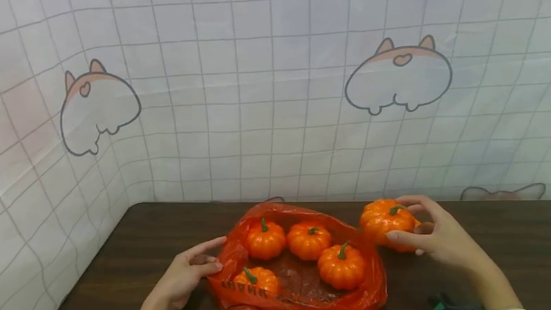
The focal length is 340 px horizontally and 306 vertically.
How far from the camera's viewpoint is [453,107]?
72.2 cm

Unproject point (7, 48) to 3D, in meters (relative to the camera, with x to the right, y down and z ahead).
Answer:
(-0.334, -0.147, 0.414)

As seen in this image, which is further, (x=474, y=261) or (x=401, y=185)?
(x=401, y=185)

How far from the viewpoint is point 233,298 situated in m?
0.544

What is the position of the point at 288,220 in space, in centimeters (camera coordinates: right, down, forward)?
(2.7, 14.6, 71.8)

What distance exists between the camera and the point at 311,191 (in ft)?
2.786

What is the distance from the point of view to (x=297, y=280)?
0.632 m

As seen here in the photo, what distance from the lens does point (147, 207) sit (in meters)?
0.870

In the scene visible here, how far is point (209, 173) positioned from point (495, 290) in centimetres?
57.3

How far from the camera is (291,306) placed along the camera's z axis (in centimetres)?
51.7

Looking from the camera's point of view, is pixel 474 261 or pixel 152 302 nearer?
pixel 474 261

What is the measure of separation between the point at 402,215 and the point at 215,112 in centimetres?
41.3

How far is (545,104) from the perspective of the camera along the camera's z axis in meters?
0.719

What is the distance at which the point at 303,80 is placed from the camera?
0.665 meters

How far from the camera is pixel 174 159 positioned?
2.579 ft

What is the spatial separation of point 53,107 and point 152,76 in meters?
0.197

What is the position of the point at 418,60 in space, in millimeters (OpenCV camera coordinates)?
(276, -202, 655)

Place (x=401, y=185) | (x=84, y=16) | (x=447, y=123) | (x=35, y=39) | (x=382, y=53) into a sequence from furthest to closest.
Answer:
(x=401, y=185) > (x=447, y=123) > (x=382, y=53) > (x=84, y=16) > (x=35, y=39)

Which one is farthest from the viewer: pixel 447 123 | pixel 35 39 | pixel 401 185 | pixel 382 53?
pixel 401 185

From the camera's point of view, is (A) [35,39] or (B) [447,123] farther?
(B) [447,123]

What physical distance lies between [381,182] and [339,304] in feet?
1.306

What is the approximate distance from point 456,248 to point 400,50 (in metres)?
0.393

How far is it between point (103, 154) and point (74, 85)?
168mm
